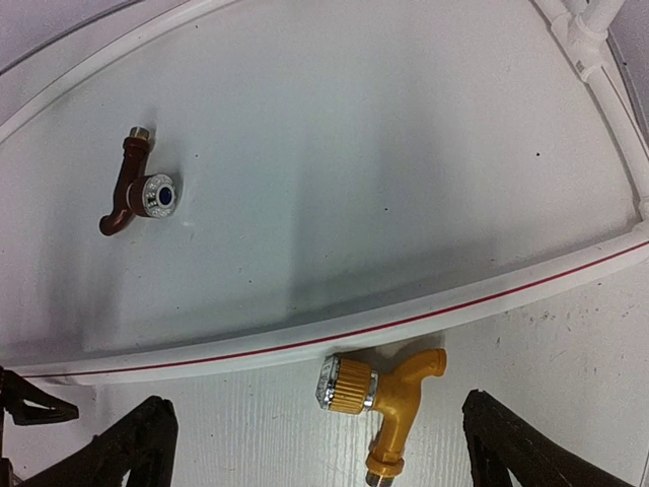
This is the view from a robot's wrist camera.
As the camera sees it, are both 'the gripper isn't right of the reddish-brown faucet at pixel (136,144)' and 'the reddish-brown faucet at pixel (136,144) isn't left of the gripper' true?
No.
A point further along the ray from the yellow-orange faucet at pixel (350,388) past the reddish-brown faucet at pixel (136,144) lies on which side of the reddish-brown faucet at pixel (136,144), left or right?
Left.
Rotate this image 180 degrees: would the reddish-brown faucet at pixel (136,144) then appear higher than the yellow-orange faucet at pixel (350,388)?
No.
